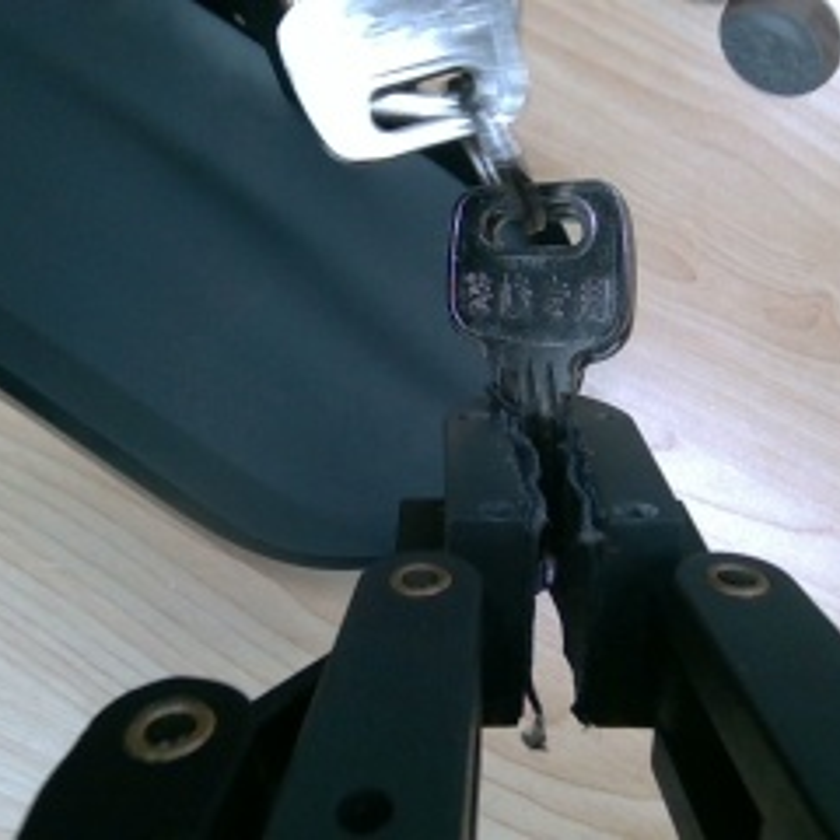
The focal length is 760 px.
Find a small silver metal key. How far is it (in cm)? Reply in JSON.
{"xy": [540, 295], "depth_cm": 10.2}
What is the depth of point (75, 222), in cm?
26.1
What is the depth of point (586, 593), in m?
0.082
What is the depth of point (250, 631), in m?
0.251
